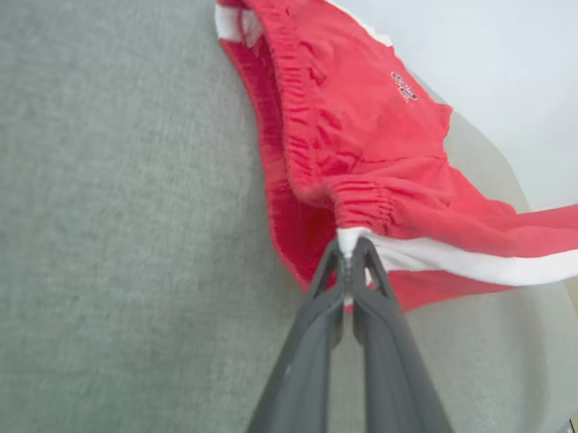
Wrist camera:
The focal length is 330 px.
Q1. What depth would a depth sensor at the camera report for the spot at pixel x=253, y=267?
A1. ~16.3 cm

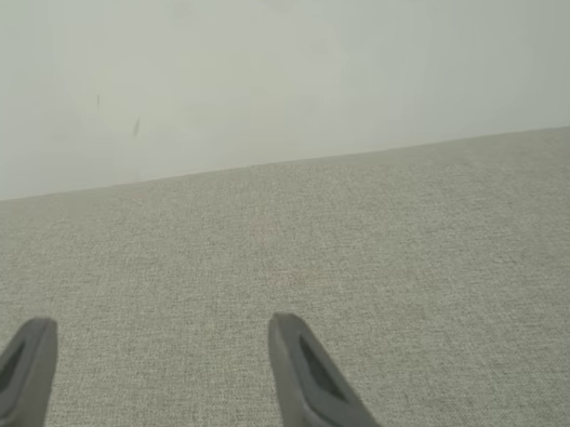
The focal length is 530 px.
Q2. What depth would a depth sensor at the camera report for the spot at pixel x=416, y=290?
A2. ~26.0 cm

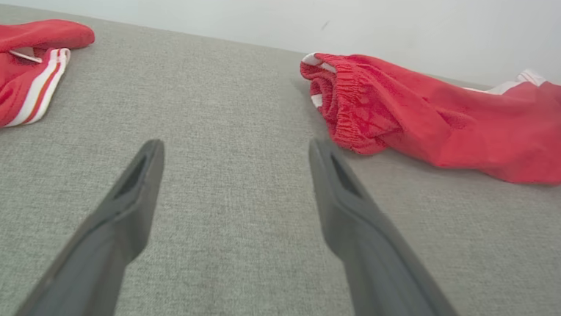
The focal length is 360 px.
Q3. What depth would a depth sensor at the camera report for the spot at pixel x=125, y=106?
A3. ~26.2 cm

